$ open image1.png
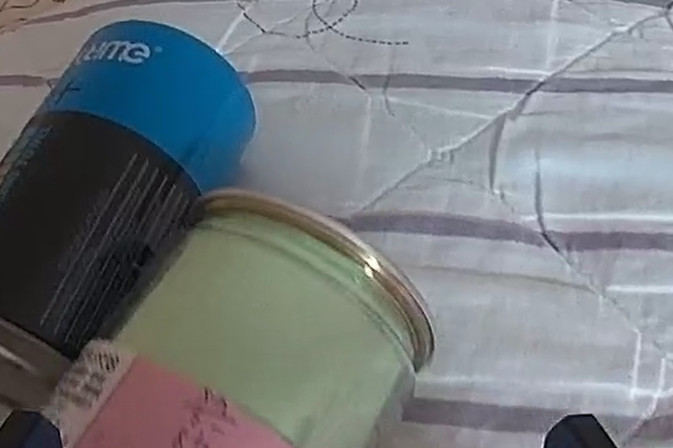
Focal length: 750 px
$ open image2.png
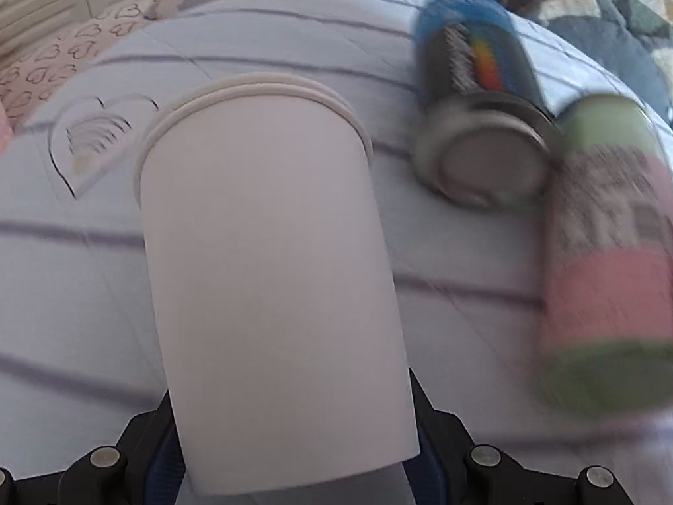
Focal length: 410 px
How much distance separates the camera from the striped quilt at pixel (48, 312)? 134mm
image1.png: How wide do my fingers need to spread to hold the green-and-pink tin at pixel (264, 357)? 57mm
